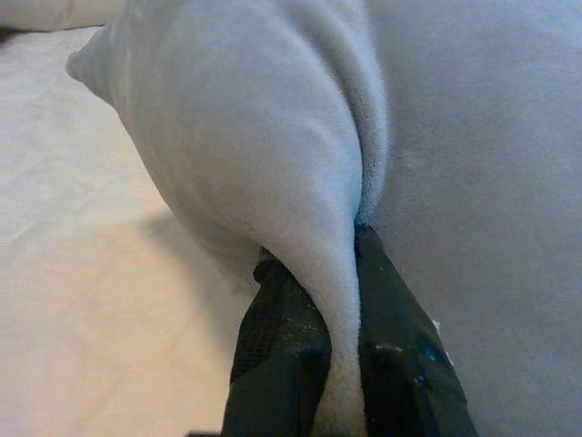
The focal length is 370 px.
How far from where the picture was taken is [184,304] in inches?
12.60

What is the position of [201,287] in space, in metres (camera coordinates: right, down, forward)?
(-0.084, 0.058, 0.331)

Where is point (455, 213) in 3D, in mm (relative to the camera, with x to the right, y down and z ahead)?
(41, -2, 94)

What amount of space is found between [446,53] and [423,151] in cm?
2.8

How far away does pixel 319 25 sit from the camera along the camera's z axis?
0.095 m

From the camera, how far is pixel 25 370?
0.286 meters

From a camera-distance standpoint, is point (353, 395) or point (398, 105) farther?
point (398, 105)

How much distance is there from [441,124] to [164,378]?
266mm

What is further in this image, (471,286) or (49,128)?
(49,128)

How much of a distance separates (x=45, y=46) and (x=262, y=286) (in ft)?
3.290

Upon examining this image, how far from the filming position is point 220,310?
314 mm

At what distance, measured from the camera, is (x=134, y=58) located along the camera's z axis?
0.153 metres

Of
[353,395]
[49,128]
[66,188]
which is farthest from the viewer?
[49,128]

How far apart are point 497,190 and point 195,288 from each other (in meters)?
0.285

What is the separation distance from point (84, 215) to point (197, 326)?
0.203 meters

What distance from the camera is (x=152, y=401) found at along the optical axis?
0.873ft

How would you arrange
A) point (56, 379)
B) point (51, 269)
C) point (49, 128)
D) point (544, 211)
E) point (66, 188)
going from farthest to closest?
point (49, 128)
point (66, 188)
point (51, 269)
point (56, 379)
point (544, 211)

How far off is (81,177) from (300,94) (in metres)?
0.456

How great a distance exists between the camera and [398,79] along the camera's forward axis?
100mm

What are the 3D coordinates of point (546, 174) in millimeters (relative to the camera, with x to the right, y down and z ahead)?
(62, -12, 91)

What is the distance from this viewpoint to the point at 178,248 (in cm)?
36.3

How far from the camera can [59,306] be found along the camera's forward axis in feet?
1.062

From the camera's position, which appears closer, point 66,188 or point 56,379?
point 56,379
